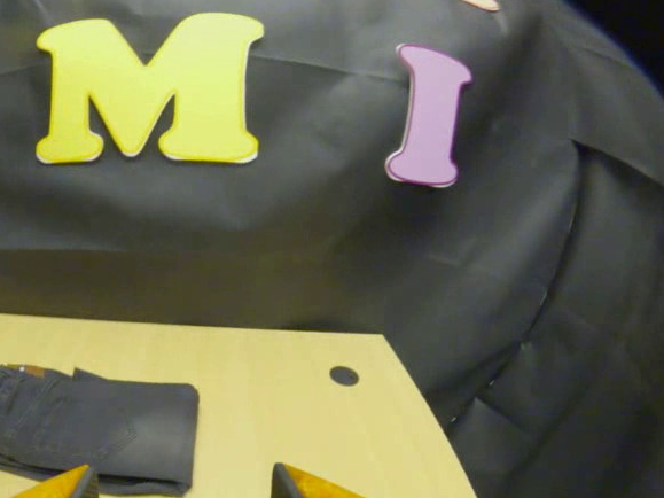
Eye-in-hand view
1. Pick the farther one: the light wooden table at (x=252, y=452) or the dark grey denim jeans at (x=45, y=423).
The light wooden table.
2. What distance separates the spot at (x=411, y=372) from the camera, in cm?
85.8 cm.
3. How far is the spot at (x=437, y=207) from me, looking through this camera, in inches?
26.6 in.
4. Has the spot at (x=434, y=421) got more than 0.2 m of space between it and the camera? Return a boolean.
True
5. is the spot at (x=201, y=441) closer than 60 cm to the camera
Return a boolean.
True
